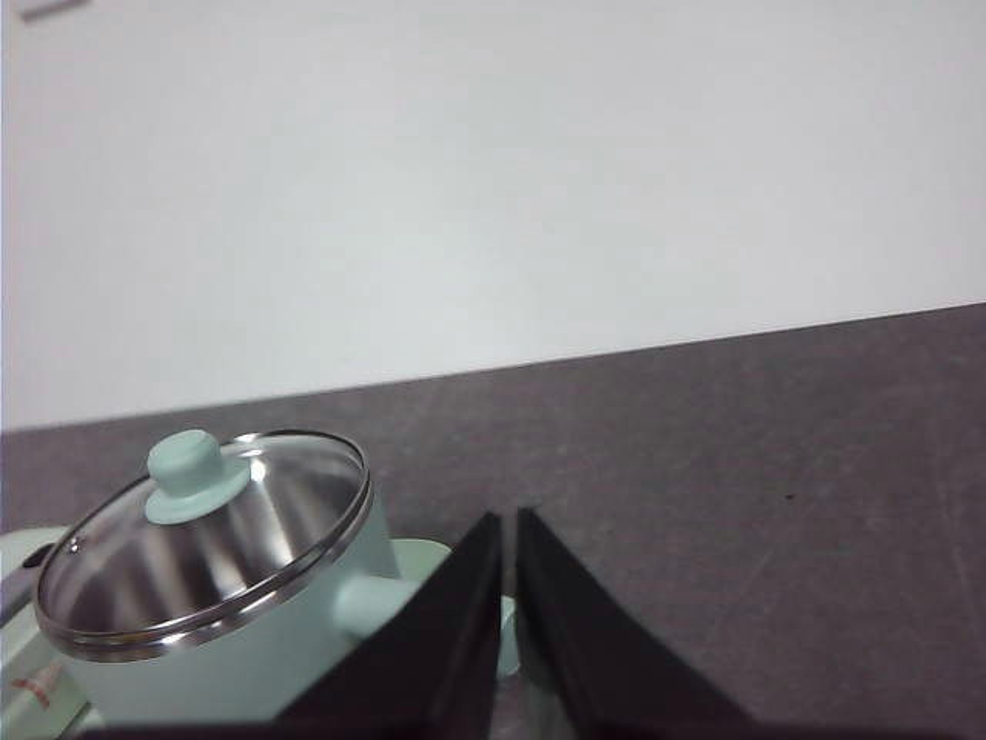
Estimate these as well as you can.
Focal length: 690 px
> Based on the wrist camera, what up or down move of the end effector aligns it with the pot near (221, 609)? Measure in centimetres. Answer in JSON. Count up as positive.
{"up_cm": -11.7}
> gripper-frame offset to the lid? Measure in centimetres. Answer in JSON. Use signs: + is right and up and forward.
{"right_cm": -14.5, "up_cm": -13.3, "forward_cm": 18.9}
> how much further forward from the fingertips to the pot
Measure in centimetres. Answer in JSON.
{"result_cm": 11.8}
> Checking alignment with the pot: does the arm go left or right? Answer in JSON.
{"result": "left"}
